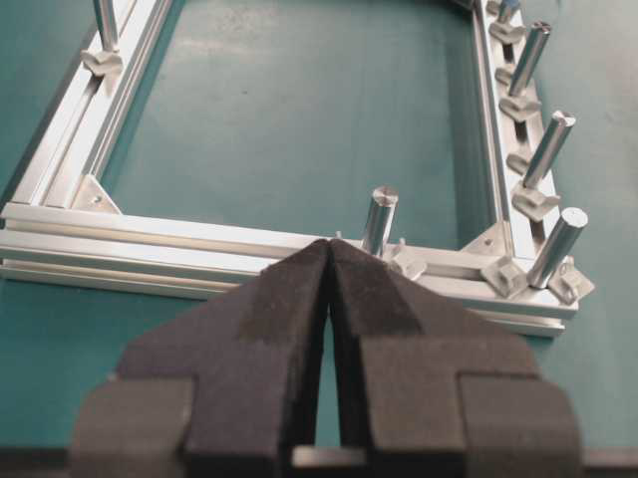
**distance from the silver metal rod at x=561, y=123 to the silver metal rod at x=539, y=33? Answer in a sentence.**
The vector from the silver metal rod at x=561, y=123 to the silver metal rod at x=539, y=33 has a length of 79 millimetres.

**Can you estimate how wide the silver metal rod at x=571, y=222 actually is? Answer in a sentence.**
The breadth of the silver metal rod at x=571, y=222 is about 12 millimetres.

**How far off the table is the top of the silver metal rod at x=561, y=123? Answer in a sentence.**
Measured up from the table, the highest point of the silver metal rod at x=561, y=123 is at 82 millimetres.

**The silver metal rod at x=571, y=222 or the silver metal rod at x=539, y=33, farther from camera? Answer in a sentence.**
Between the silver metal rod at x=571, y=222 and the silver metal rod at x=539, y=33, the greater distance from the camera belongs to the silver metal rod at x=539, y=33.

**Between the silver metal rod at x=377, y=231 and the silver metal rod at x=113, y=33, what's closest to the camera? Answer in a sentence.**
Of the silver metal rod at x=377, y=231 and the silver metal rod at x=113, y=33, the one in front from the camera's view is the silver metal rod at x=377, y=231.

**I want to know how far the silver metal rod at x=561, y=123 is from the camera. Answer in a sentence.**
The camera is separated from the silver metal rod at x=561, y=123 by 342 millimetres.

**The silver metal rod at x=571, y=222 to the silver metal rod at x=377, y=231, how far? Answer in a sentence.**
The direct distance between the silver metal rod at x=571, y=222 and the silver metal rod at x=377, y=231 works out to 92 millimetres.

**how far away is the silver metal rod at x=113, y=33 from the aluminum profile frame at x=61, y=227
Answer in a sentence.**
The estimated distance from the silver metal rod at x=113, y=33 to the aluminum profile frame at x=61, y=227 is 153 millimetres.

